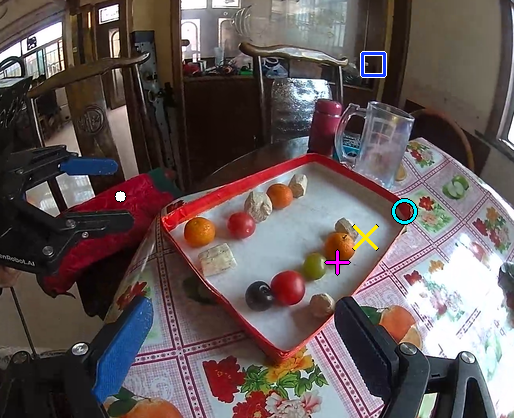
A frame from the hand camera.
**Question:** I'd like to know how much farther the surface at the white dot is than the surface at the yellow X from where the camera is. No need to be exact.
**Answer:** 35 cm

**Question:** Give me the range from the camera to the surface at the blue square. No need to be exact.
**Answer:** 132 cm

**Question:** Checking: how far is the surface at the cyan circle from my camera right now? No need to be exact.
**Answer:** 33 cm

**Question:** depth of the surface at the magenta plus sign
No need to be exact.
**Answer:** 27 cm

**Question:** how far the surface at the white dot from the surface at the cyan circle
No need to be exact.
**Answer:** 72 cm

